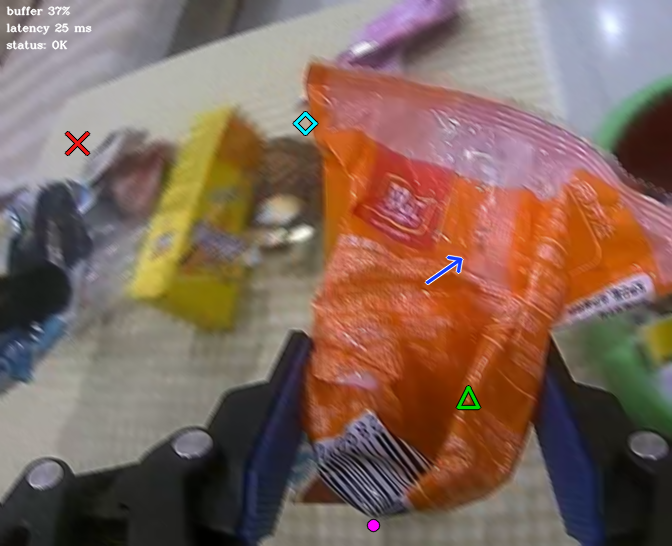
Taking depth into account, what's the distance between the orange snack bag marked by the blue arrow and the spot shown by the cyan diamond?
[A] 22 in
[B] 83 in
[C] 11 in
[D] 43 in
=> C
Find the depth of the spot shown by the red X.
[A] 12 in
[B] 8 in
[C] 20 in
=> C
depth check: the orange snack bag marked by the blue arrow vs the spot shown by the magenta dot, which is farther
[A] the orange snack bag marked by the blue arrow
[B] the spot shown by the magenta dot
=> B
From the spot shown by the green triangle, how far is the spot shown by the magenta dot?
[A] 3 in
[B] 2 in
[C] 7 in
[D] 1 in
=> C
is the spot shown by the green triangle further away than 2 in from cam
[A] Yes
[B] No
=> A
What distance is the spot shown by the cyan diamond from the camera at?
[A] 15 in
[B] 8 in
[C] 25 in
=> A
